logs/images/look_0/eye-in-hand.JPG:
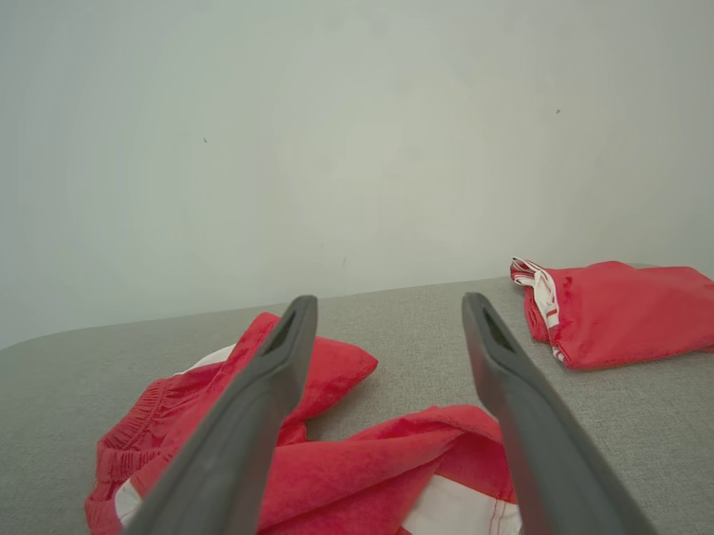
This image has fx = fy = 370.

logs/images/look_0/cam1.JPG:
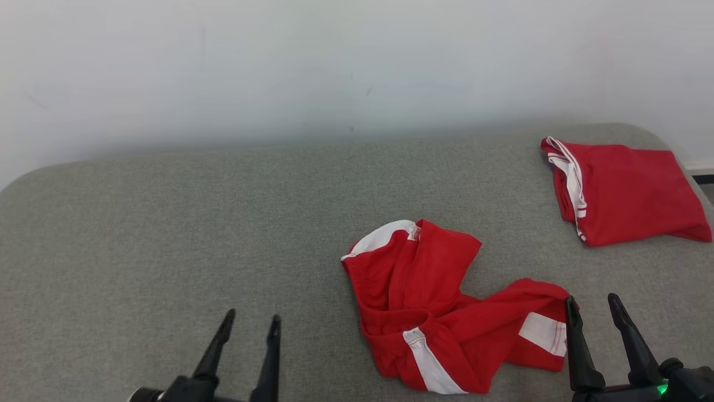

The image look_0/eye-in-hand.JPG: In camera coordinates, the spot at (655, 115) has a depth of 51.6 centimeters.
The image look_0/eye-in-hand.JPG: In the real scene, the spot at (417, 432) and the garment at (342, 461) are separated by 4.3 centimeters, point to point.
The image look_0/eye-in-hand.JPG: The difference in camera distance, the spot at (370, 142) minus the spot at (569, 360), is 34.2 centimeters.
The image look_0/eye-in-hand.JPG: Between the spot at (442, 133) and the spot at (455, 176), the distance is 7.0 centimeters.
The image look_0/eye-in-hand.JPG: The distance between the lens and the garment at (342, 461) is 18.9 centimeters.
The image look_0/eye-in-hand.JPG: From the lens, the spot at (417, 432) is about 19.3 centimeters away.
